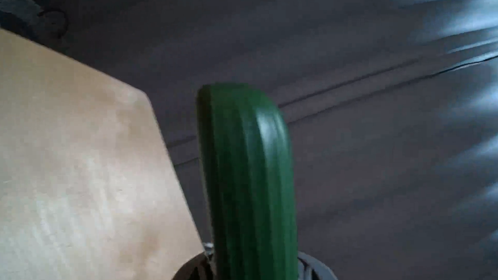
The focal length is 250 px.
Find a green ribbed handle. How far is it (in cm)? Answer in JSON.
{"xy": [242, 132], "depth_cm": 7.0}
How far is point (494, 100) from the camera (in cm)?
106.4
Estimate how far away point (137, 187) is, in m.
0.340
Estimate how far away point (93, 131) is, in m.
0.283
